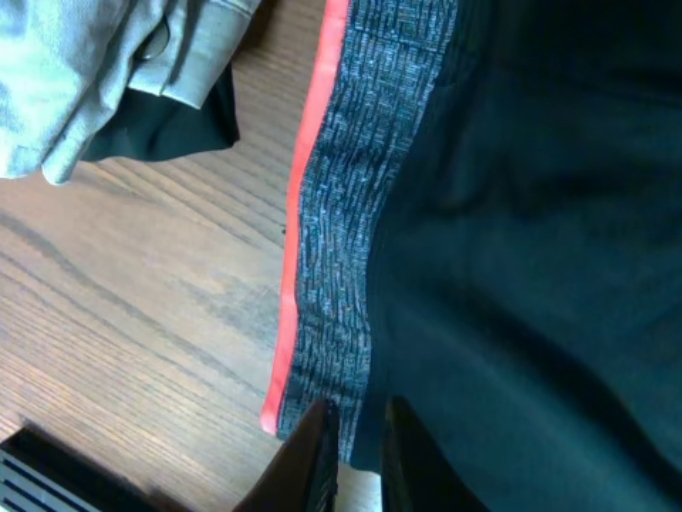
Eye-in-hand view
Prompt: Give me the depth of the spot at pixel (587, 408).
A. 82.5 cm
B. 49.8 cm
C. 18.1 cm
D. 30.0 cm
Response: C. 18.1 cm

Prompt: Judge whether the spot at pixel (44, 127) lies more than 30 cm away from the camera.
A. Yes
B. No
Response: B. No

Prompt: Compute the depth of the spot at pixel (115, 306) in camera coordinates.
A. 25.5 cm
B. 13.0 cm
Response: A. 25.5 cm

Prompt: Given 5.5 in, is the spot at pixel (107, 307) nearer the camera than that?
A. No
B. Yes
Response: A. No

